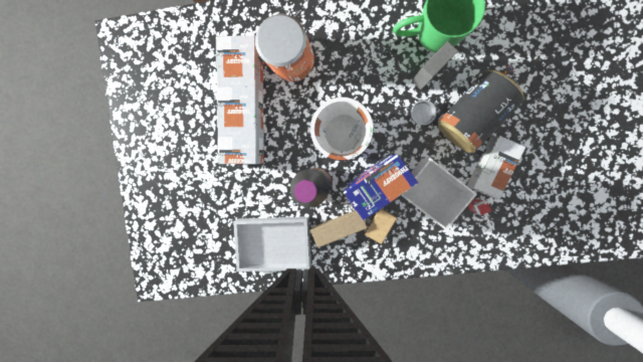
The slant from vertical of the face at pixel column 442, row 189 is 90°.
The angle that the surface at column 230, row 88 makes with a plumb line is 90°.
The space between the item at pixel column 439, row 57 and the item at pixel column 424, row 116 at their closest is 2.0 cm.
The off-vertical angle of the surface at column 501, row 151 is 90°.
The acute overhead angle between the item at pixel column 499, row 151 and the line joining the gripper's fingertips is 65°.
